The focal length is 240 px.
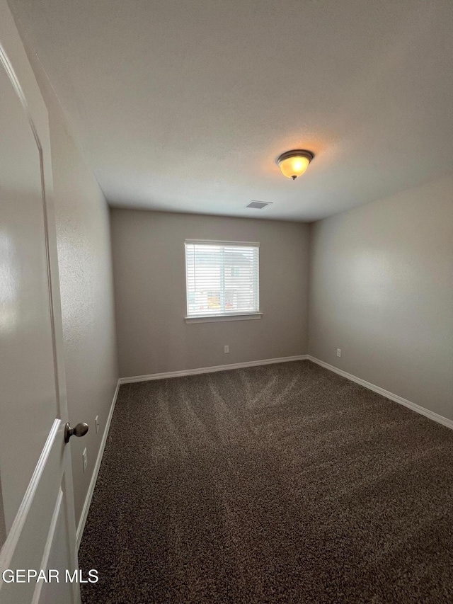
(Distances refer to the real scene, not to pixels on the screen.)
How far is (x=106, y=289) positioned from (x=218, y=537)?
7.50 ft

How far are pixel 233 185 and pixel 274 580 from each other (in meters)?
2.92

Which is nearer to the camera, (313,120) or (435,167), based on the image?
(313,120)

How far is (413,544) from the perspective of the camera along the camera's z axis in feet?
4.27

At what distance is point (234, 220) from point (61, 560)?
3.68 meters

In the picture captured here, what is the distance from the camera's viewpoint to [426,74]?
1.20 meters

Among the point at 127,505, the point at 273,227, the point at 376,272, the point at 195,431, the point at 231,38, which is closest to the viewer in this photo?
the point at 231,38

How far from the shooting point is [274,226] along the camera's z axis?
394cm

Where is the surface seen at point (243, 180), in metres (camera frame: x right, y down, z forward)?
(0.17, -1.22, 2.40)

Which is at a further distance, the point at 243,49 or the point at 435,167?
the point at 435,167

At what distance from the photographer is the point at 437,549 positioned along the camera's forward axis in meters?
1.28

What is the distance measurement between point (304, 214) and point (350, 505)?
3.39m

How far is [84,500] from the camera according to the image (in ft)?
4.77

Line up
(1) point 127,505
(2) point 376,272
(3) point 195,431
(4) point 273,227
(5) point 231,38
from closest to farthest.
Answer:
(5) point 231,38, (1) point 127,505, (3) point 195,431, (2) point 376,272, (4) point 273,227

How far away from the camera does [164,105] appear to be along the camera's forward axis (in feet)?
4.54

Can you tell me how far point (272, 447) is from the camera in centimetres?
206

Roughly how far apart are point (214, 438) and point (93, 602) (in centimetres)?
122

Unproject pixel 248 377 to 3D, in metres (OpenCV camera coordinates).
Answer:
(0.33, 1.11, 3.50)

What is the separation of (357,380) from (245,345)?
1664 millimetres

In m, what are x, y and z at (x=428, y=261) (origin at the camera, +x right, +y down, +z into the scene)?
(2.09, -0.42, 2.47)

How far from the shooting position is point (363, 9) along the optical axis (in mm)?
919

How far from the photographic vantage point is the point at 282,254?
4.03 m

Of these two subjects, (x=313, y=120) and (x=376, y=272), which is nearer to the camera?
(x=313, y=120)
